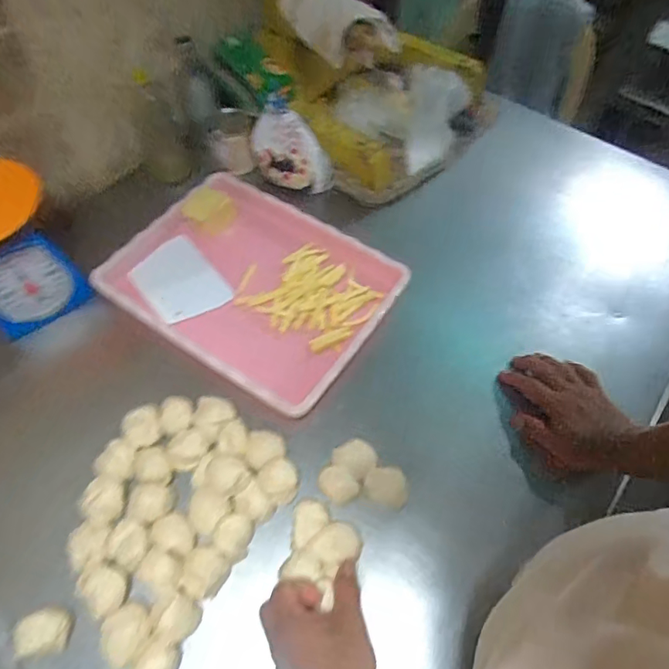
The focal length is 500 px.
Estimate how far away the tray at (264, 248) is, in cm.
70.9
